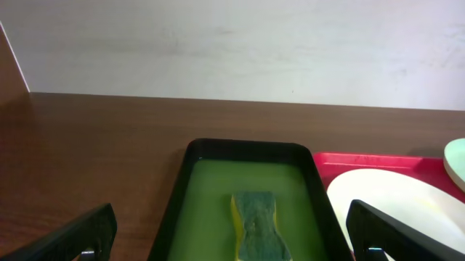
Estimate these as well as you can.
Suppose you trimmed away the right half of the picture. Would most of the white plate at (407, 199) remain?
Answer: no
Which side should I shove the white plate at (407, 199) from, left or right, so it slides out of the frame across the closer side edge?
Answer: left
